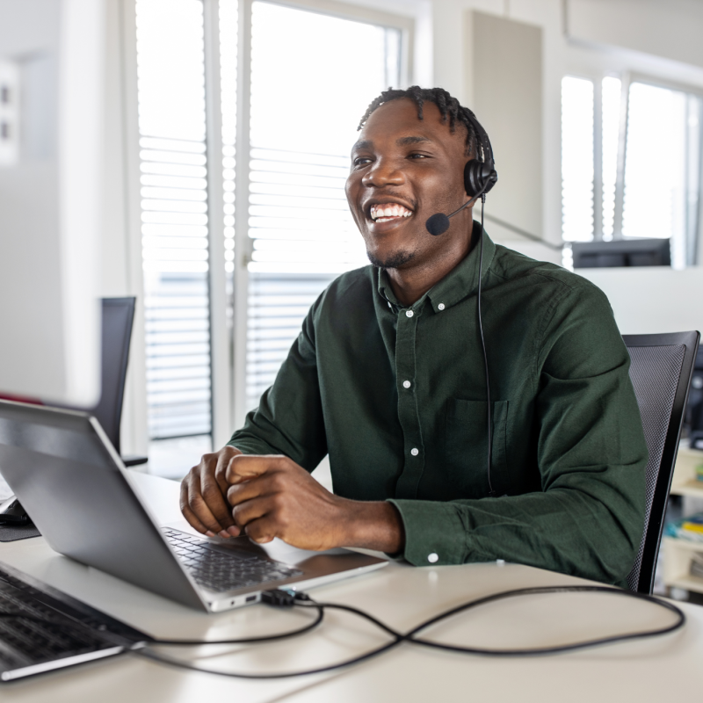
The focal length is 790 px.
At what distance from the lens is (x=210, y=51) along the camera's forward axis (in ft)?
10.9

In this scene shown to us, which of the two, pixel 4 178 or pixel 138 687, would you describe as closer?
pixel 4 178

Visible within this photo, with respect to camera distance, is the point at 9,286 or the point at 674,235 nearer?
the point at 9,286

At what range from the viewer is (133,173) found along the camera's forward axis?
122 inches

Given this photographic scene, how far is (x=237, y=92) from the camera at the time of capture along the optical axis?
3.39 metres

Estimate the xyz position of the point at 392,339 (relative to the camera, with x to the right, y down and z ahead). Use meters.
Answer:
(0.07, -0.02, 1.39)

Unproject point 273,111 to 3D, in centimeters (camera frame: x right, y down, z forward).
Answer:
(-35, -107, 354)

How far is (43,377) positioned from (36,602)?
46 cm

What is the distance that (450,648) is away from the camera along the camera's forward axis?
660 millimetres

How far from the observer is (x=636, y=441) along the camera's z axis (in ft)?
3.51

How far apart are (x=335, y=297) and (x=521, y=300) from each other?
0.41 m

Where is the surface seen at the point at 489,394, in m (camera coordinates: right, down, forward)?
(0.21, 0.07, 1.24)

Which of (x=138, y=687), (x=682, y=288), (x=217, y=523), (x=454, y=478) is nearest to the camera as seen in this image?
(x=138, y=687)

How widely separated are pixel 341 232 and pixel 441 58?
986 mm

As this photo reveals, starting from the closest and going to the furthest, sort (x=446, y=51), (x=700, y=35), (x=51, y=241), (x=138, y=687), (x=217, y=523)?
(x=51, y=241), (x=138, y=687), (x=217, y=523), (x=446, y=51), (x=700, y=35)

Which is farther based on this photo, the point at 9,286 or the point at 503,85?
the point at 503,85

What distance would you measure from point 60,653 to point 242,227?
2933 mm

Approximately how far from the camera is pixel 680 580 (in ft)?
8.80

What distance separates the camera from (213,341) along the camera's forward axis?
340cm

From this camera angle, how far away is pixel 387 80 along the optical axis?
3965 millimetres

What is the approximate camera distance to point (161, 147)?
321cm

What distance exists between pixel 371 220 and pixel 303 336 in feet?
0.88

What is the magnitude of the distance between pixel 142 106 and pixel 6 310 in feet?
9.76
